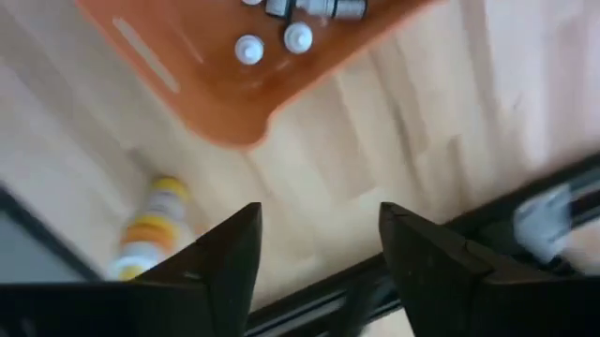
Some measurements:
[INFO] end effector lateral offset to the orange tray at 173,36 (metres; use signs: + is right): -0.098
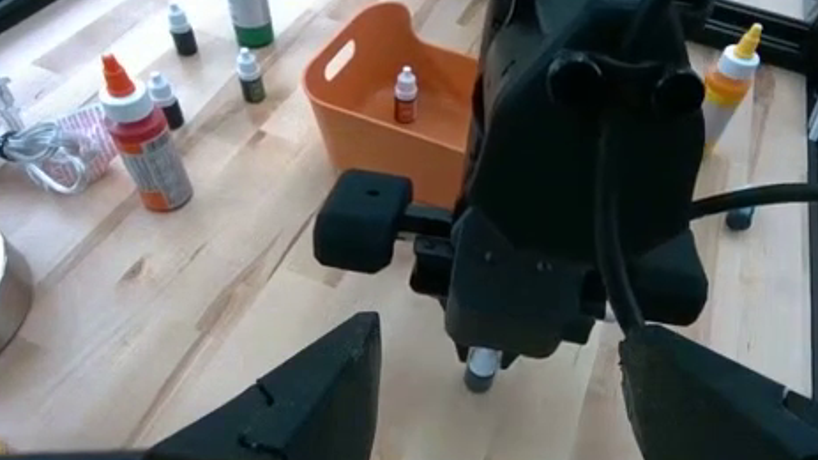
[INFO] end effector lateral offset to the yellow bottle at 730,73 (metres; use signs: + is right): +0.202
